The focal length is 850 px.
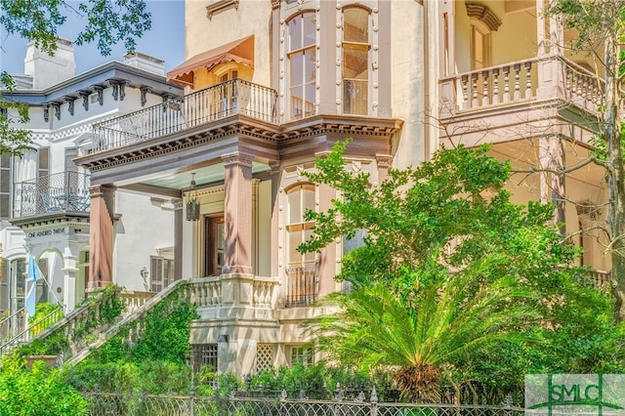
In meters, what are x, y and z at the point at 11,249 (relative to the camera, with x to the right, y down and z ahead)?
(-10.51, 1.45, 29.78)

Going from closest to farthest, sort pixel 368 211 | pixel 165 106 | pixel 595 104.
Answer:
pixel 368 211, pixel 595 104, pixel 165 106

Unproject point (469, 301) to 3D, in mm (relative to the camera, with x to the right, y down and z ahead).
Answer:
(2238, 1332, 12188)

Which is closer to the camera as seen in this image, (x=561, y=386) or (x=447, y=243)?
(x=561, y=386)

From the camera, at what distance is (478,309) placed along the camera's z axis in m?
11.6

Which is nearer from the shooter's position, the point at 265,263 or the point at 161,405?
the point at 161,405

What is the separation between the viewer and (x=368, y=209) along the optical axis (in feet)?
43.4

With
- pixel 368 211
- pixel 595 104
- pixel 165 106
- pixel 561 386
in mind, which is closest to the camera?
pixel 561 386

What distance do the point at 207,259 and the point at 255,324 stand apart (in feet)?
18.1

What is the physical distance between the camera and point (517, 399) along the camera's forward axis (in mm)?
12461

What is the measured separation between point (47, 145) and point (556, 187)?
1969cm

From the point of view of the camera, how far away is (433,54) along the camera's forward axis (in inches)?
746

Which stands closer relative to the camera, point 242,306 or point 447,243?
point 447,243

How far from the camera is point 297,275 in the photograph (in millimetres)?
19594

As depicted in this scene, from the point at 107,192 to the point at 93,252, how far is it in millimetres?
1647

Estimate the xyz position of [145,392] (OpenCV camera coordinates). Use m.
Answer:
(-2.39, 2.65, 12.27)

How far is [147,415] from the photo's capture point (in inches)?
487

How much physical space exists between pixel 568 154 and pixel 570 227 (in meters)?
3.40

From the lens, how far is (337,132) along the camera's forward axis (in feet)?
63.3

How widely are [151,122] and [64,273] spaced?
7482 mm

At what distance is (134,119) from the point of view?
24953mm

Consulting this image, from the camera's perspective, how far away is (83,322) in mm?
20203

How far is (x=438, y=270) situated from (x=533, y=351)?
171 centimetres
